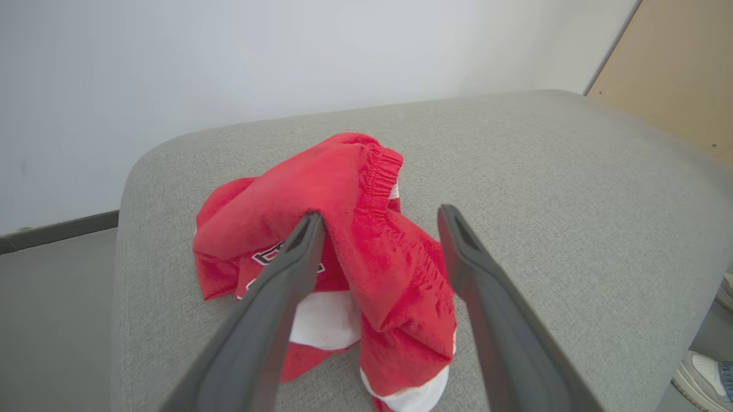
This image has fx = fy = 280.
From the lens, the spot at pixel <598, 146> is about 46.5 centimeters away.
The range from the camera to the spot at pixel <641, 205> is 36.1 centimeters.
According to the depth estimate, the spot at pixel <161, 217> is 26.7 centimeters from the camera.
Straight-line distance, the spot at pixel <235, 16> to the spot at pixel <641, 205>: 72.5 centimeters.
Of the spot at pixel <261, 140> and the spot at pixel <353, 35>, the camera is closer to the spot at pixel <261, 140>.
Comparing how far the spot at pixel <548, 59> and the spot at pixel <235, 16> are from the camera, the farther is the spot at pixel <548, 59>.
